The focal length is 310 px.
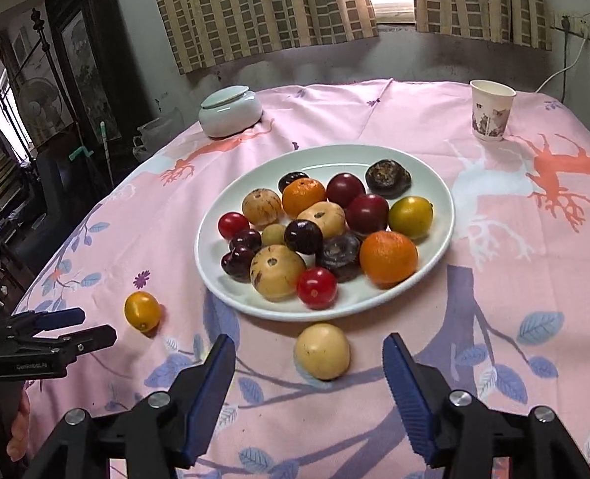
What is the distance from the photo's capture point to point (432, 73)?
3.055ft

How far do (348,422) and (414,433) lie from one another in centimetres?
11.5

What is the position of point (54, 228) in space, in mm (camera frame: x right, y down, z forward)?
(-1612, -108, 1563)

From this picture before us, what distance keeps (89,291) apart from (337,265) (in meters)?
0.333

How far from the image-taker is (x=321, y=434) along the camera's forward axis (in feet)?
0.545

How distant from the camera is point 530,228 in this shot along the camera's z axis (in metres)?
0.234

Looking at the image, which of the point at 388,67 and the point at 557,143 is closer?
the point at 557,143

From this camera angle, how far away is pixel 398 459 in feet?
0.461

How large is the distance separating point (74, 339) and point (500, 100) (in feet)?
1.789

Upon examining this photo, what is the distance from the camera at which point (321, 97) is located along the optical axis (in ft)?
2.105

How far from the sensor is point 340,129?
1.623ft

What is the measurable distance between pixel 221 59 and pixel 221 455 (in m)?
1.379

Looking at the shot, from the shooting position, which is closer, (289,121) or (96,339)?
(96,339)

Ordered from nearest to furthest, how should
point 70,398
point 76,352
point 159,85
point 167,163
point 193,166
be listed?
point 76,352
point 70,398
point 193,166
point 167,163
point 159,85

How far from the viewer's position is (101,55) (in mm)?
1156

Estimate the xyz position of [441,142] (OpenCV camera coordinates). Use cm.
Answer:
(21.1, -14.5, 39.3)

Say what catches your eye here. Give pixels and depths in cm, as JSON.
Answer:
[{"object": "cloth", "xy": [537, 286], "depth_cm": 19.0}, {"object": "pale fruit", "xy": [322, 351], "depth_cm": 18.2}, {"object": "plate", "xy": [443, 232], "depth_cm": 23.5}]

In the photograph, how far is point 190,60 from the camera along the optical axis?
1201 mm
